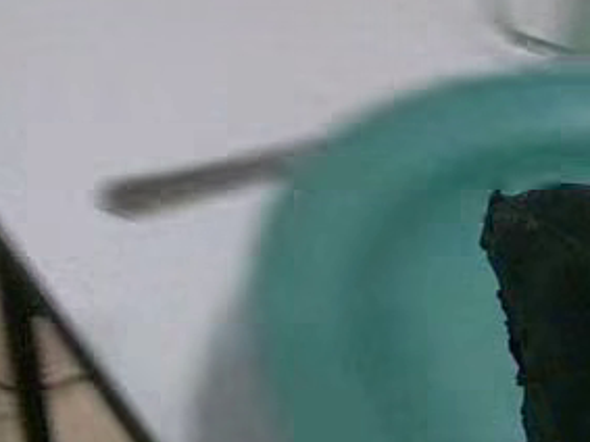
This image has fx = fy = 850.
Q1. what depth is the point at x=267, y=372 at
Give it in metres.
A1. 0.189 metres.

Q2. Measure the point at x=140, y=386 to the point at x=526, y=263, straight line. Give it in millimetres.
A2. 148 millimetres.

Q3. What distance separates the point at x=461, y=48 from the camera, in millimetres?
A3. 376 millimetres.

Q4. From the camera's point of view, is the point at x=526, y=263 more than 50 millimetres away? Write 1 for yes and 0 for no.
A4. 1

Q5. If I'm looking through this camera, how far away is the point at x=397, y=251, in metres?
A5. 0.236 metres.

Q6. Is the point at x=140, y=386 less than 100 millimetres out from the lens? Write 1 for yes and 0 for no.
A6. 0

